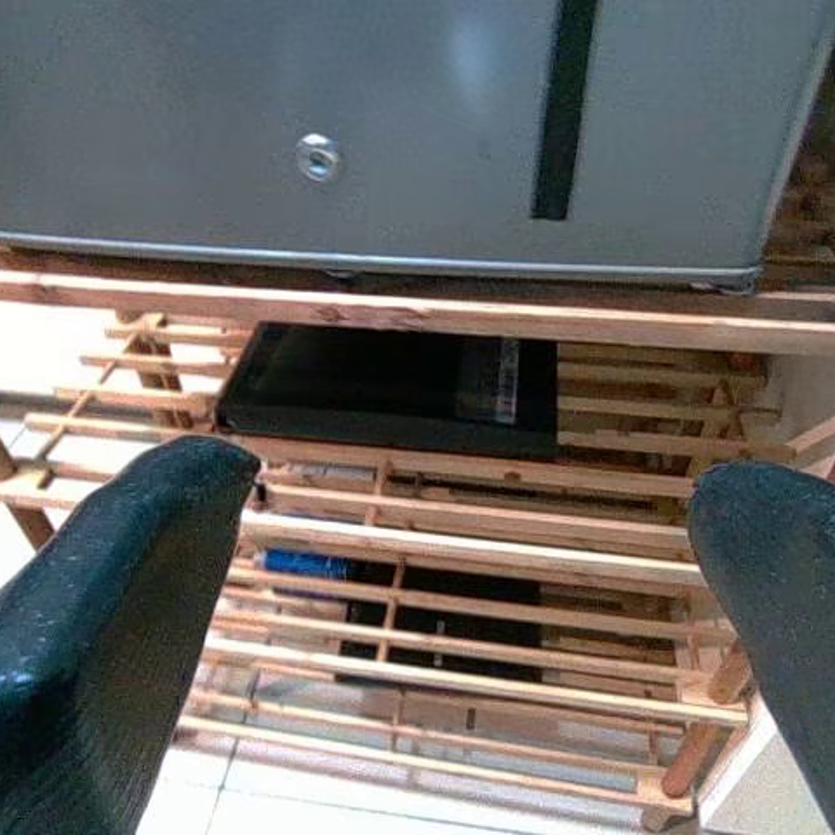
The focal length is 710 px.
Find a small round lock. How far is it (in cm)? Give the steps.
Pixel: (319, 152)
Edge pixels: (319, 134), (319, 181)
Apparent size = 181 - 134 = 47 px
Physical size ≈ 2.1 cm
Distance from the camera = focal length · physical size / apparent size = 710 · 2.1 / 47 = 31.7 cm
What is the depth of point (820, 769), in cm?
7.7
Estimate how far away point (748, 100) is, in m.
0.270
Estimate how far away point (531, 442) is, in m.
0.486
